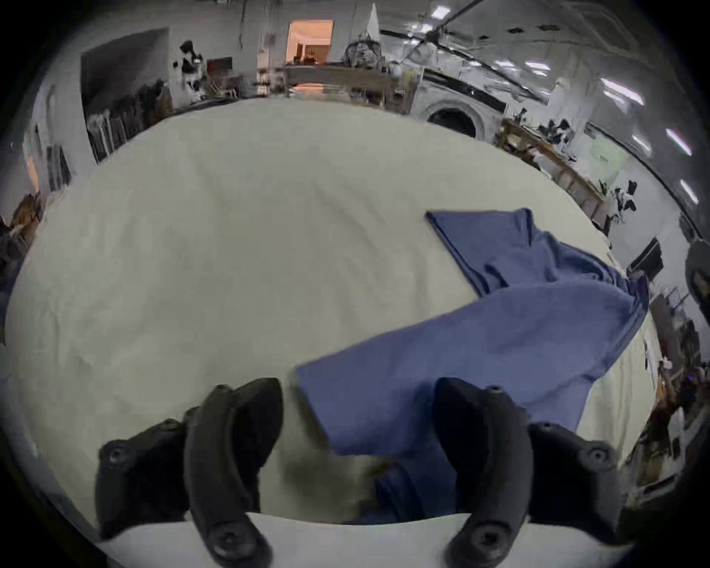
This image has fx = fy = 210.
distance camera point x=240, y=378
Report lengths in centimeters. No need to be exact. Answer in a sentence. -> From the lens, point x=240, y=378 is about 9 cm away.
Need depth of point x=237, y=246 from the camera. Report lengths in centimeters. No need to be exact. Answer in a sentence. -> Measured from the camera, point x=237, y=246 is 13 cm away.
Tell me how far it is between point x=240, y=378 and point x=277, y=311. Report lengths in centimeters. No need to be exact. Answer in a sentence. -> A straight line from point x=240, y=378 to point x=277, y=311 would be 4 cm long.
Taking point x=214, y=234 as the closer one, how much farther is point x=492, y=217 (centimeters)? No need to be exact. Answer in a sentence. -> Point x=492, y=217 is farther from the camera than point x=214, y=234 by 8 cm.
